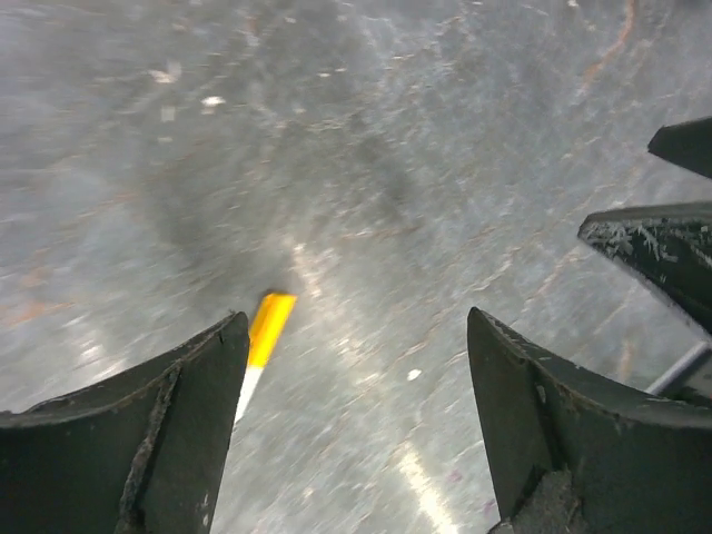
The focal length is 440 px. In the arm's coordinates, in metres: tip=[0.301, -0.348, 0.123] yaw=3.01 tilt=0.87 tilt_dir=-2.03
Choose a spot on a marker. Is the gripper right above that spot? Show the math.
Marker: pixel (275, 306)
Spot straight below the gripper: (290, 292)
Gap right in the picture ≈ -0.010 m
Gap up in the picture ≈ -0.007 m
Picture right, in the arm's axes = (cos(yaw), sin(yaw)) = (cos(3.01), sin(3.01)) = (-0.991, 0.131)
Picture up, in the arm's axes = (-sin(yaw), cos(yaw)) = (-0.131, -0.991)
Move = gap right · picture right + gap up · picture up = -0.010 · (-0.991, 0.131) + (-0.007) · (-0.131, -0.991) = (0.011, 0.006) m
New position = tip + move = (0.301, -0.348) + (0.011, 0.006) = (0.312, -0.342) m
Distance to move = √(0.011² + 0.006²) = 0.013 m
Lined up (within 0.02 m)? 0.013 < 0.02, so yes
